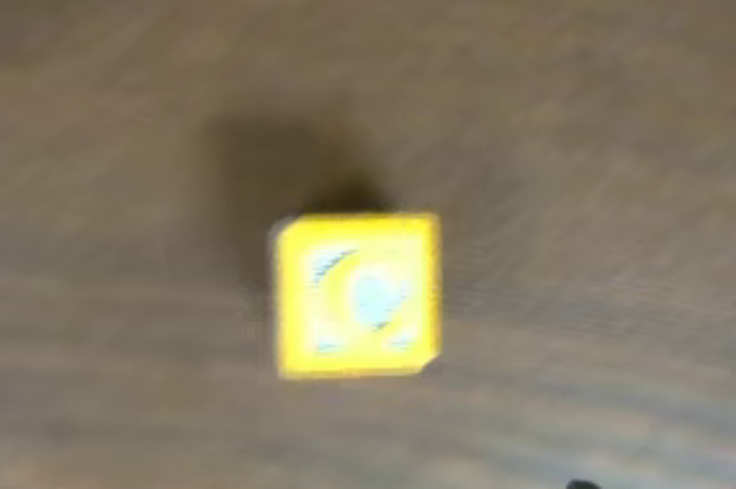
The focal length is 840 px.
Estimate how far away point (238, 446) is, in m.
0.197
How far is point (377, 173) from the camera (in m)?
0.197
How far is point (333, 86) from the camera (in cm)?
19.5
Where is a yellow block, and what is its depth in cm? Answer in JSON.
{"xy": [358, 292], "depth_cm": 16.6}
